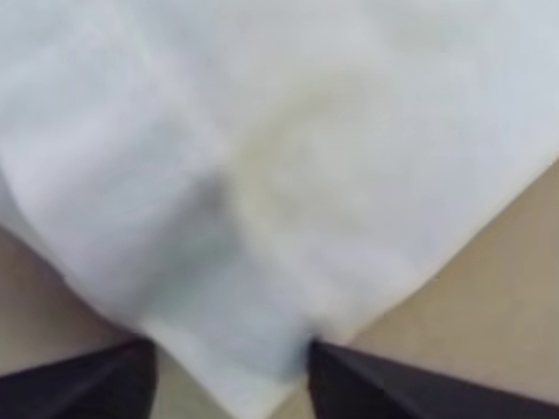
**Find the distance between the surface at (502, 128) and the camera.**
Somewhere near 0.118 metres.

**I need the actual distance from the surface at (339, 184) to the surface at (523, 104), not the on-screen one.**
My estimate is 0.044 metres.

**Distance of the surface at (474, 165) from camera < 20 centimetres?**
Yes.

